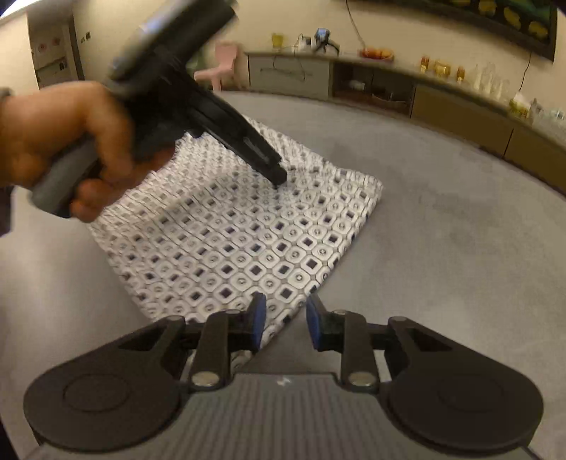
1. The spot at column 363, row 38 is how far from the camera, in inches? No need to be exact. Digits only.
49
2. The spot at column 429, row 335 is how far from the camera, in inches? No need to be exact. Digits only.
3
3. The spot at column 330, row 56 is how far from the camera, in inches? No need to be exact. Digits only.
47
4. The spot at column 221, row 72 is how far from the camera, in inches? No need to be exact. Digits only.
67
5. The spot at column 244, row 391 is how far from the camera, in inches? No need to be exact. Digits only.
2
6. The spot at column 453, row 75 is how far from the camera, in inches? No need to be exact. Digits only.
43
